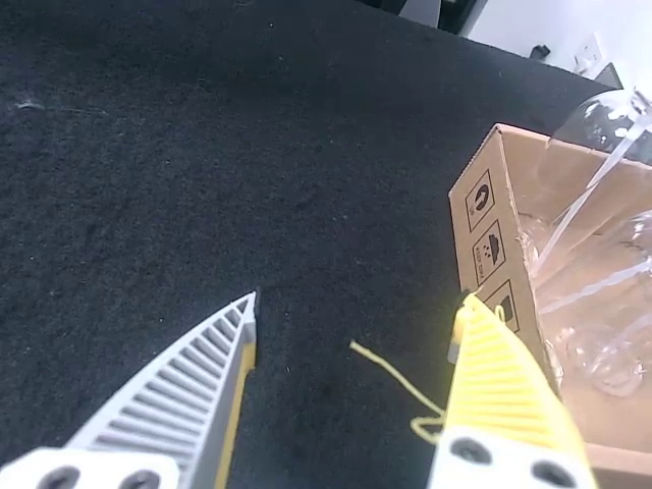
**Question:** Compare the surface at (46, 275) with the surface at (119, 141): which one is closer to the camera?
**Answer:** The surface at (46, 275).

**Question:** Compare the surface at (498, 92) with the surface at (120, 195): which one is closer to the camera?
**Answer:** The surface at (120, 195).

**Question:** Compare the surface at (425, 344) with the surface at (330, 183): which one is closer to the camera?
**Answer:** The surface at (425, 344).

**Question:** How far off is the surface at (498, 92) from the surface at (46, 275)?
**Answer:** Around 32.3 cm.

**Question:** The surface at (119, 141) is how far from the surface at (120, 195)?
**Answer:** Around 3.7 cm.

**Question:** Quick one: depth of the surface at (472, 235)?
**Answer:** Around 23.0 cm.

